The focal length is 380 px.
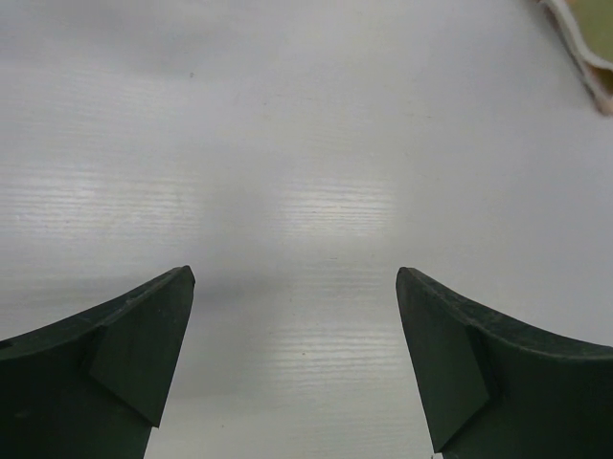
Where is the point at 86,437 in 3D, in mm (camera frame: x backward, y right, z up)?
(-80, -47, -45)

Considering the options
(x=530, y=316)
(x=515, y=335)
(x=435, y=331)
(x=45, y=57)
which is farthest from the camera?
(x=530, y=316)

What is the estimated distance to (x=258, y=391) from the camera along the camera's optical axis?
0.22 meters

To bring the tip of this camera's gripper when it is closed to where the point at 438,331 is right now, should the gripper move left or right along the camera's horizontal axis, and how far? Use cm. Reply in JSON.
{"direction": "right", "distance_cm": 4.4}

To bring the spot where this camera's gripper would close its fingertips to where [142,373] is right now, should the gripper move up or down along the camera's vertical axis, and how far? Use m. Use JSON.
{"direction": "down", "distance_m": 0.025}

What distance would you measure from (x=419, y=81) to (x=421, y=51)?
0.073 feet

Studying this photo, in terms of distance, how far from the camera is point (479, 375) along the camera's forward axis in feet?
0.26

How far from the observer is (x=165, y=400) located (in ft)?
0.40

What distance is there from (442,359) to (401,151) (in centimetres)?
17.5

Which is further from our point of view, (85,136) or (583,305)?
(583,305)

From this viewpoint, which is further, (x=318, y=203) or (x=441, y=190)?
(x=441, y=190)

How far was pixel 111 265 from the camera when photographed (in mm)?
200

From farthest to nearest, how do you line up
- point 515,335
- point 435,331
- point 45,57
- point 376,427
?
point 376,427 → point 45,57 → point 435,331 → point 515,335

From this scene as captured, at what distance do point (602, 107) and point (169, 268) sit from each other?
0.36 meters

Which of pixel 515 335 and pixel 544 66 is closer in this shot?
pixel 515 335

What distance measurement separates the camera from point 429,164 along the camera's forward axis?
0.26 m

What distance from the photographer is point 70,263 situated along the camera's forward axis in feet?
0.64

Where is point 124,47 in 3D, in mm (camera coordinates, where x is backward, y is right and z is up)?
(-206, -100, 102)

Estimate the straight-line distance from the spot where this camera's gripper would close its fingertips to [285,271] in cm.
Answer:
7.7

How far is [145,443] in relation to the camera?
10.7 cm

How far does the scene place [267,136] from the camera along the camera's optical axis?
226 millimetres

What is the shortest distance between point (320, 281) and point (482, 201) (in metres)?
0.13

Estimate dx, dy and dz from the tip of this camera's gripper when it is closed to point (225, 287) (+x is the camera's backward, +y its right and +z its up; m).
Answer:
(-0.067, -0.040, -0.017)

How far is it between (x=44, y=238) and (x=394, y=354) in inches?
8.49

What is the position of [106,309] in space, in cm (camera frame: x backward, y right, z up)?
(-9.8, -5.3, -2.1)

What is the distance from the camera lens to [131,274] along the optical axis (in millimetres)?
203

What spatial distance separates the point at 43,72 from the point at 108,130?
0.139ft
